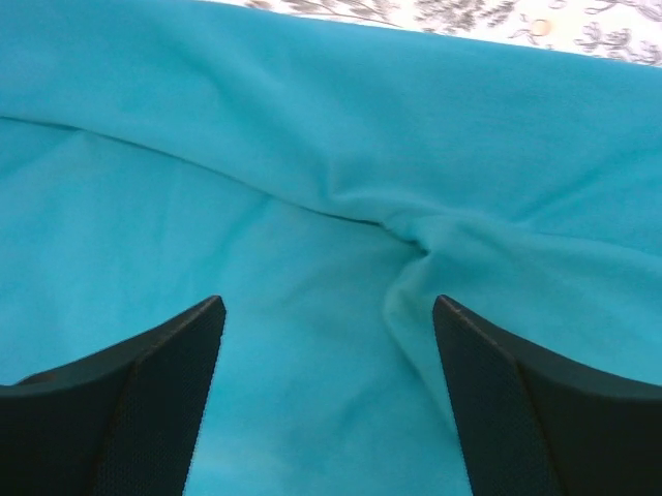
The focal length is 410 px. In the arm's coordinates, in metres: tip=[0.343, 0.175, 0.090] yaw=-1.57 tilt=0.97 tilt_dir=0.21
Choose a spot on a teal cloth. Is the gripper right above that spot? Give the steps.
Teal cloth: pixel (329, 176)
Spot straight below the gripper: (368, 297)
Error right in the picture ≈ -0.017 m
Error up in the picture ≈ 0.064 m
Picture right, in the arm's axes = (cos(yaw), sin(yaw)) = (cos(-1.57), sin(-1.57)) = (0.001, -1.000)
Picture up, in the arm's axes = (-sin(yaw), cos(yaw)) = (1.000, 0.001)
Move = error right × picture right + error up × picture up = -0.017 × (0.001, -1.000) + 0.064 × (1.000, 0.001) = (0.064, 0.017) m
New position = tip + move = (0.343, 0.175) + (0.064, 0.017) = (0.407, 0.192) m
Length of the move = √(0.064² + 0.017²) = 0.066 m
Lined up (within 0.02 m)? 0.066 ≥ 0.02, so no
